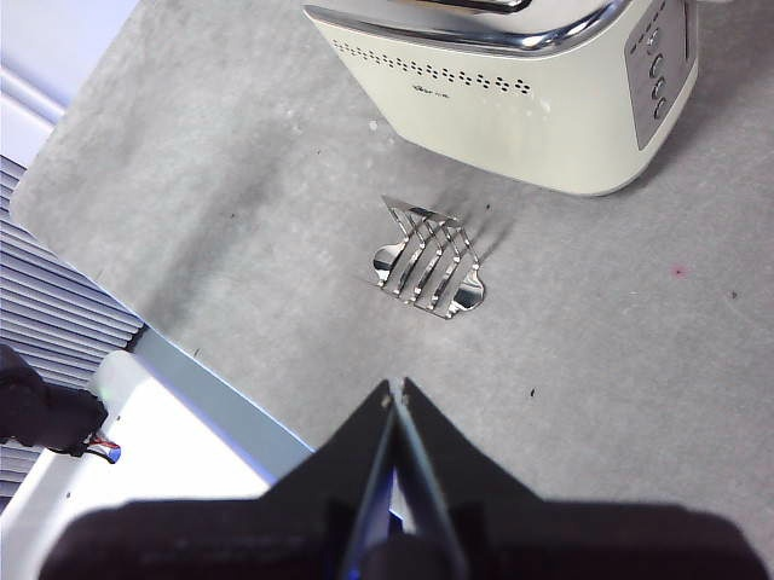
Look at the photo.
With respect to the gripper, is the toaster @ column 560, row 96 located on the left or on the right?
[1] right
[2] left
[1] right

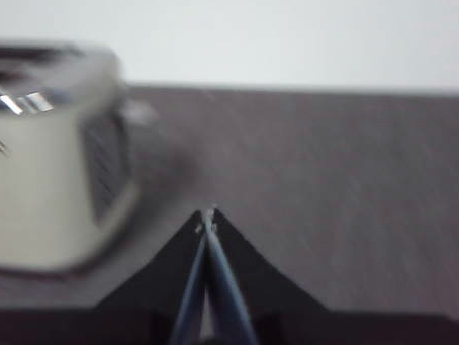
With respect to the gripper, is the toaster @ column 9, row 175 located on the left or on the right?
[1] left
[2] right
[1] left

